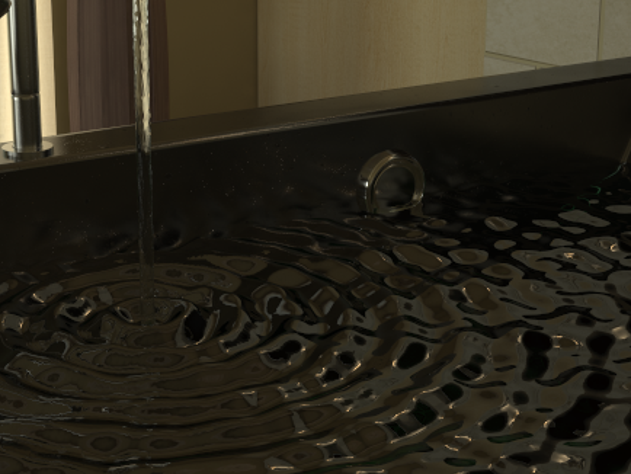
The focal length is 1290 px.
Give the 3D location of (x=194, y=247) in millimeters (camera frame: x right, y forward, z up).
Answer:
(-131, 1386, -12)

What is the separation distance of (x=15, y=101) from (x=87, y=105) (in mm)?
1650

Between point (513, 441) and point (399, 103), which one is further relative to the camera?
point (399, 103)

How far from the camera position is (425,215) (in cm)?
149

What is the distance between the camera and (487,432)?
0.98 metres

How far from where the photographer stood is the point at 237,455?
92 cm

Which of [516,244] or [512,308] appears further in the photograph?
[516,244]

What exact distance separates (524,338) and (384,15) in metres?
2.39

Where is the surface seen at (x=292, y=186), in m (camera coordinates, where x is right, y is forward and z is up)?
(-0.03, 1.45, 0.06)

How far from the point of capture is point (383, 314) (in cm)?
120

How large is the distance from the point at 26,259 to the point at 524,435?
553 mm

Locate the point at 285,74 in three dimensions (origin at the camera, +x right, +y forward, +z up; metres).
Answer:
(-0.09, 3.88, 0.49)

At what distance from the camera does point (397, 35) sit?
341 centimetres

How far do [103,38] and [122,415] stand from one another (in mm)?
1968

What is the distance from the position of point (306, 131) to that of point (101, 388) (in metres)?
0.50

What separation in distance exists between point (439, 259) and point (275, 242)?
179 mm

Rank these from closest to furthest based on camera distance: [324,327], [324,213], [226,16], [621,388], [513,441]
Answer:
[513,441] → [621,388] → [324,327] → [324,213] → [226,16]

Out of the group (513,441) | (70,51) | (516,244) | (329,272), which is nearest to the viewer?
(513,441)

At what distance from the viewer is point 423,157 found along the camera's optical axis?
5.08 ft

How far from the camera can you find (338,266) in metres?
1.31

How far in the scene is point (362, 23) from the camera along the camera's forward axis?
11.6ft

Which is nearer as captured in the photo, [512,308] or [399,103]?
[512,308]

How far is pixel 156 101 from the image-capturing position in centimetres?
293
